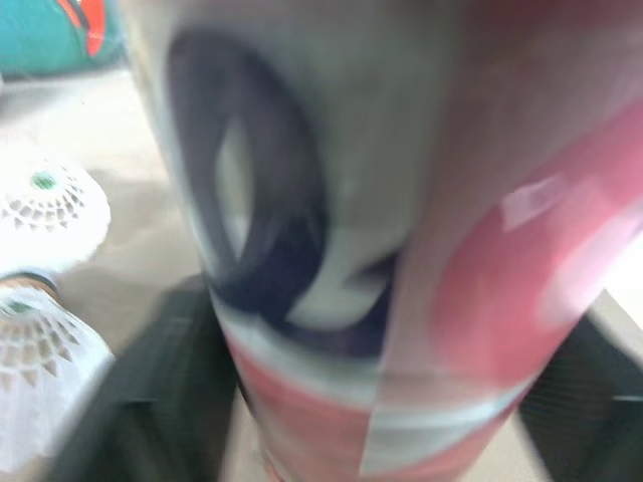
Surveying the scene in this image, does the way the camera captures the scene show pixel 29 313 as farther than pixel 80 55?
No

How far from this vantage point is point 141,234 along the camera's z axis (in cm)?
19.1

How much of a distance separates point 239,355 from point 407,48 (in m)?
0.049

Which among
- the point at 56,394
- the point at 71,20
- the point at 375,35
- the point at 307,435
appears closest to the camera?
the point at 375,35

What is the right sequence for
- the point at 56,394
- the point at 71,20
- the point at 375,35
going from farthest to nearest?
the point at 71,20 → the point at 56,394 → the point at 375,35

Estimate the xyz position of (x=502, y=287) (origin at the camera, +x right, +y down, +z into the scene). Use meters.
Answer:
(0.024, 0.006, 0.053)

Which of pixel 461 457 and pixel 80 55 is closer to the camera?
pixel 461 457

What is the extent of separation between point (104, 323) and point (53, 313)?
1.8 centimetres

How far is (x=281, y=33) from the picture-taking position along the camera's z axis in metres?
0.039

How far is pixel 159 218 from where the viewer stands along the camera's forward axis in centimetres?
19.8

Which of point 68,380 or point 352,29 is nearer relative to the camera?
point 352,29

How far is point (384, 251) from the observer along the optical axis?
4.9 centimetres

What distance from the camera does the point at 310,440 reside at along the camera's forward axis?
62 millimetres

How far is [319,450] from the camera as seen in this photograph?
0.062 m

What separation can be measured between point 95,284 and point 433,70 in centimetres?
17.2

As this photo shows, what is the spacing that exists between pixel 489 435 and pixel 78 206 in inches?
7.96

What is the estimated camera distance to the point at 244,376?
0.213ft

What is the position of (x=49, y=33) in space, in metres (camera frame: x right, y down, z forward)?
(-0.235, -0.180, 0.336)

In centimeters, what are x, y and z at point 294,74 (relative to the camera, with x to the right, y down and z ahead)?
(-0.3, -1.7, 4.1)

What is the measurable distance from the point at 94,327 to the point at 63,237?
63 mm

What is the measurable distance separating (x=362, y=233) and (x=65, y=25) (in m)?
0.410

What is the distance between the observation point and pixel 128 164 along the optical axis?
9.24 inches

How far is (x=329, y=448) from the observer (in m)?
0.061
